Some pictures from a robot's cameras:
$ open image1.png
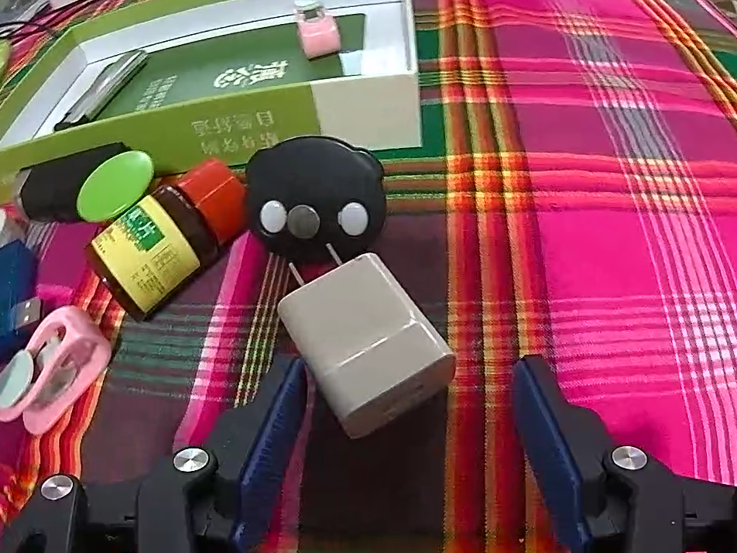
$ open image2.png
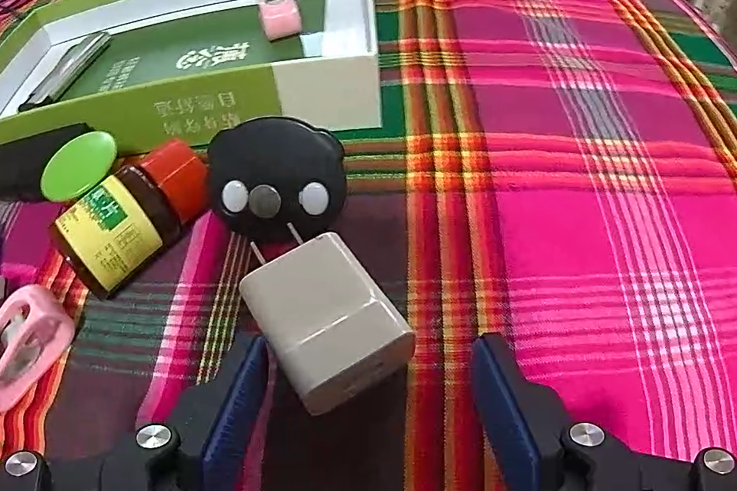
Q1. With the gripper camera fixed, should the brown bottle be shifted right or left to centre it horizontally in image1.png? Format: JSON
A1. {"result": "right"}

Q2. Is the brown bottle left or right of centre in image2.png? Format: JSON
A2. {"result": "left"}

